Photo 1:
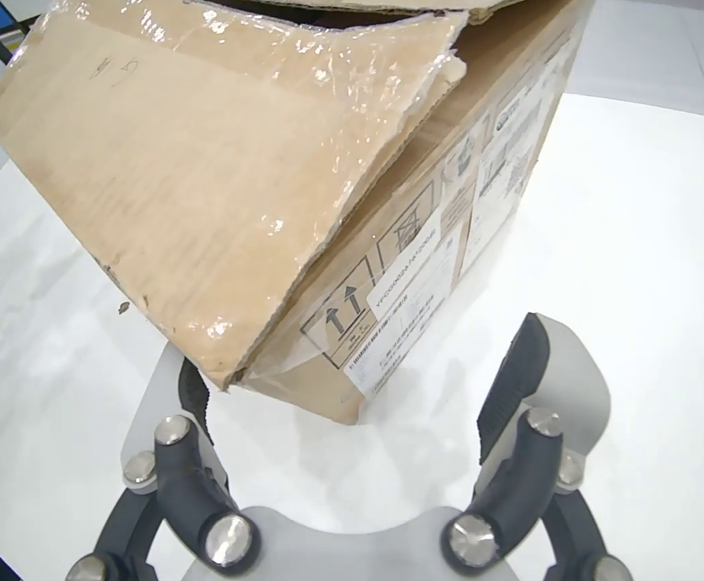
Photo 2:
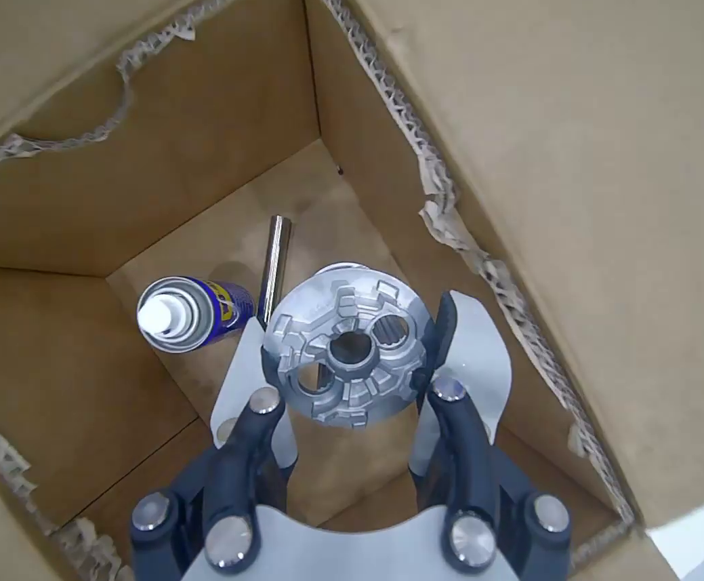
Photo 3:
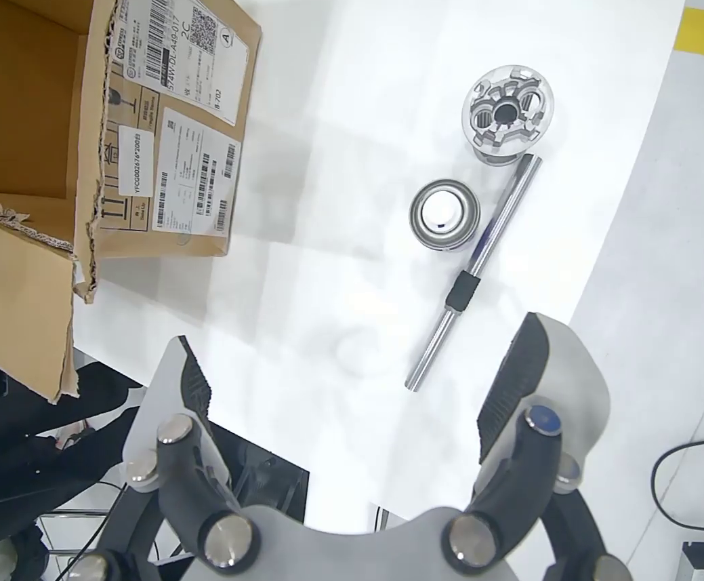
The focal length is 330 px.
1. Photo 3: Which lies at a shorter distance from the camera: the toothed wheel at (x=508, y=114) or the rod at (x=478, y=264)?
The toothed wheel.
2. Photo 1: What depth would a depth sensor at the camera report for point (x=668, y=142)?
28.6 centimeters.
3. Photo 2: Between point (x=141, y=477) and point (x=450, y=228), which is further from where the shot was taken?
Point (x=141, y=477).
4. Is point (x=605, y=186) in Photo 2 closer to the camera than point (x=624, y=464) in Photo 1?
Yes.
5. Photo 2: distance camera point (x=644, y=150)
11.6 centimeters.
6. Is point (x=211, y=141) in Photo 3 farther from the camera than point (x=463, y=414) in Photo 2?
Yes.
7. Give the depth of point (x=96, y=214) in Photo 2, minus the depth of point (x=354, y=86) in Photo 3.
-10.9 centimeters.
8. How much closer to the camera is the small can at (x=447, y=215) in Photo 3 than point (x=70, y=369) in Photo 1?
10.8 centimeters.
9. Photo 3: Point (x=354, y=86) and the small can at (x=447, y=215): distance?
19.8 centimeters.
